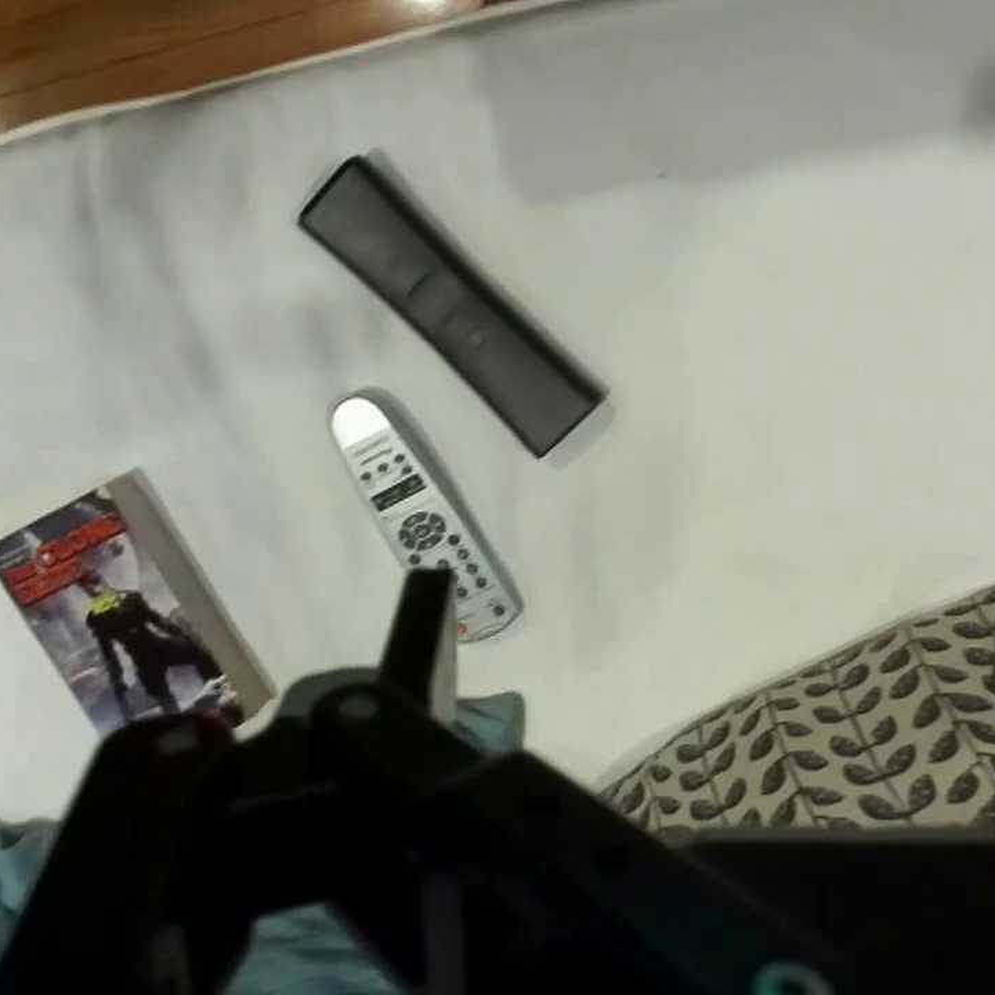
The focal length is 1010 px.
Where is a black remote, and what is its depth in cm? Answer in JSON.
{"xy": [361, 219], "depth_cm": 55.8}
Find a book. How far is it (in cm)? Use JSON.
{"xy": [102, 582], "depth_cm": 62.9}
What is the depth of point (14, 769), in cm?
71.1
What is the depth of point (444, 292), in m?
0.561
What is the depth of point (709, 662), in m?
0.613
